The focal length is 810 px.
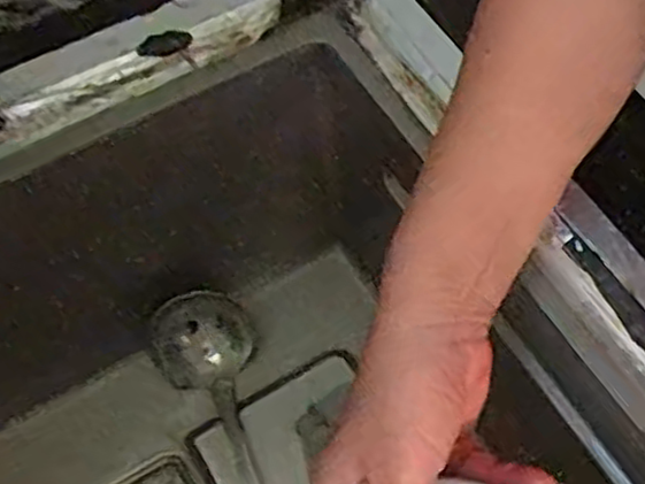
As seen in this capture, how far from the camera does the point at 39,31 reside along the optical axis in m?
0.46

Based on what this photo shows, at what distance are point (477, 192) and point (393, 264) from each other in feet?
0.14

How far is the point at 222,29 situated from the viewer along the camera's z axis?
44.7 centimetres

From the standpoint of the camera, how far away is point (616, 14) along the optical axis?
1.010ft

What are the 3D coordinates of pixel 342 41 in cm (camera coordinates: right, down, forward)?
(1.2, -10.8, 44.1)

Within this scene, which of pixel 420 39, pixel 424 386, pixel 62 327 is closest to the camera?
pixel 424 386

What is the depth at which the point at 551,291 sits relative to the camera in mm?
363

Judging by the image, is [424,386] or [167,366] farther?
[167,366]

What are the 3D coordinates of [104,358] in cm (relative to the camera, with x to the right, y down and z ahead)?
(-14.7, 8.0, 57.4)

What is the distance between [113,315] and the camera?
1.813 feet

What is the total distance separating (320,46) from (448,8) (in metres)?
0.07

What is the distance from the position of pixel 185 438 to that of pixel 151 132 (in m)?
0.23

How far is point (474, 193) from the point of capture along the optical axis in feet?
1.01

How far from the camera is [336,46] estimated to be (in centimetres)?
44.2

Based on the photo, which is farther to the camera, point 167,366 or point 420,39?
point 167,366

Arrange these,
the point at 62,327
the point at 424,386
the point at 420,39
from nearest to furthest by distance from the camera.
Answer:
the point at 424,386
the point at 420,39
the point at 62,327

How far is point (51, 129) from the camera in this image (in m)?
0.44

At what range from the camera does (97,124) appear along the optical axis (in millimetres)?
435

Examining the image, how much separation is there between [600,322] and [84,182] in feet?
0.92

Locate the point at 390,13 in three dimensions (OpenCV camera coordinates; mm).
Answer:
(38, -124, 439)

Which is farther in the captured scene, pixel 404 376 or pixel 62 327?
pixel 62 327

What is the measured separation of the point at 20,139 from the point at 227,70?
109 millimetres

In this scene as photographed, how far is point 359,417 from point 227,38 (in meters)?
0.24
